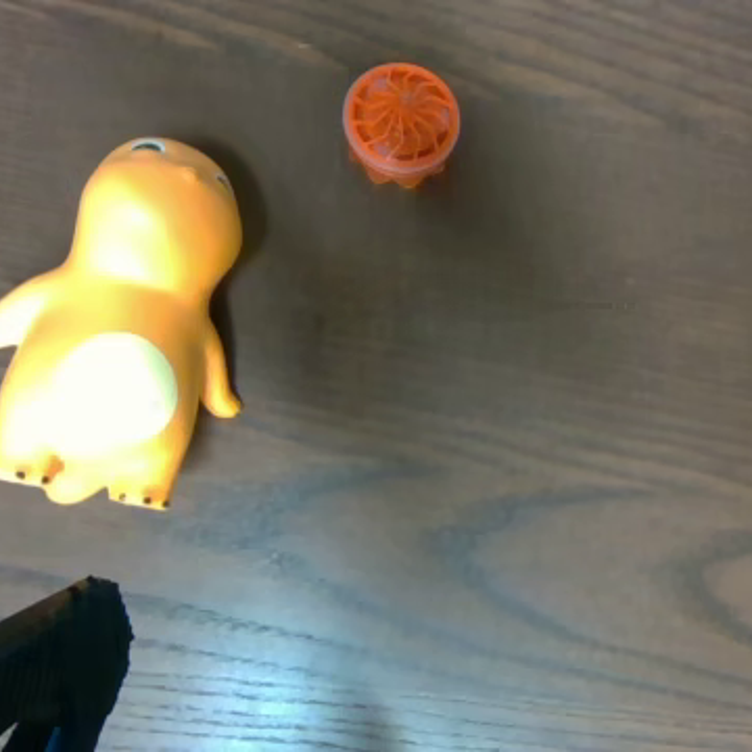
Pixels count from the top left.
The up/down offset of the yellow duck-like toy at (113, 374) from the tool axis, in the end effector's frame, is 3 cm down.
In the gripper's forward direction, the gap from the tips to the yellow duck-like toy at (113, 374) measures 14 cm.
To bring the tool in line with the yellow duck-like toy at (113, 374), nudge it left.
